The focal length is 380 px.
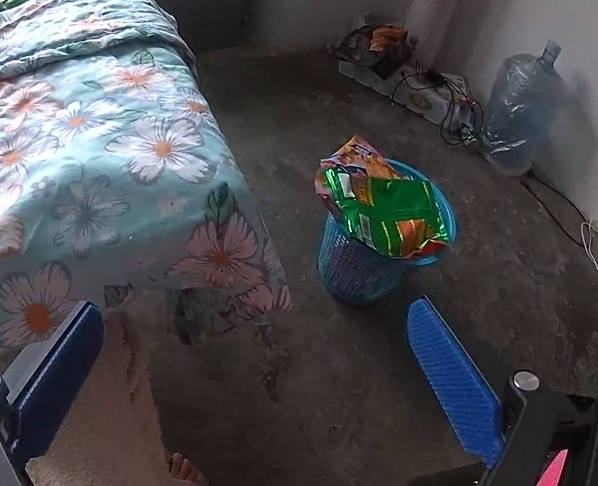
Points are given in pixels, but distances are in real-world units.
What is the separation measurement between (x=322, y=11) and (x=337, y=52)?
0.249 meters

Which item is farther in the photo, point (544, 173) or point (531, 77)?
point (544, 173)

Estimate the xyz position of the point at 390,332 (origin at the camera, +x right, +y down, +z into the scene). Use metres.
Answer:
(0.195, 0.191, 0.767)

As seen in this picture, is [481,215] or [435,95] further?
[435,95]

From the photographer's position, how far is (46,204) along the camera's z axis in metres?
0.192

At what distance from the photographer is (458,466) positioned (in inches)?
24.26

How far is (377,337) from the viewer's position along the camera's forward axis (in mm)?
757

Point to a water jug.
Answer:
[524,107]

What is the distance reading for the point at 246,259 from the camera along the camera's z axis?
25.8cm

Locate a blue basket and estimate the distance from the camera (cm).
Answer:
[371,264], 63.7 cm

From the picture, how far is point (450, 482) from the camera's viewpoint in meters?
0.480

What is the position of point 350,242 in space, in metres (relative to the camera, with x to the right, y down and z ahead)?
(0.085, 0.000, 0.627)

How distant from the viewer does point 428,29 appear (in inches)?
48.39

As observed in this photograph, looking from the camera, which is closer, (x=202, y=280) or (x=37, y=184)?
(x=37, y=184)

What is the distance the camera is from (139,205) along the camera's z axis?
215 millimetres

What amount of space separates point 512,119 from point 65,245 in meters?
1.342

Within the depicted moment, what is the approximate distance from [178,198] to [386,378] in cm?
61.8

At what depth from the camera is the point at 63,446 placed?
0.607 feet

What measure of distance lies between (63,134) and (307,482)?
630 millimetres

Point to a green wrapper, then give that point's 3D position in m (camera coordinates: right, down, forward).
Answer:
(386, 212), at (0.151, -0.051, 0.637)
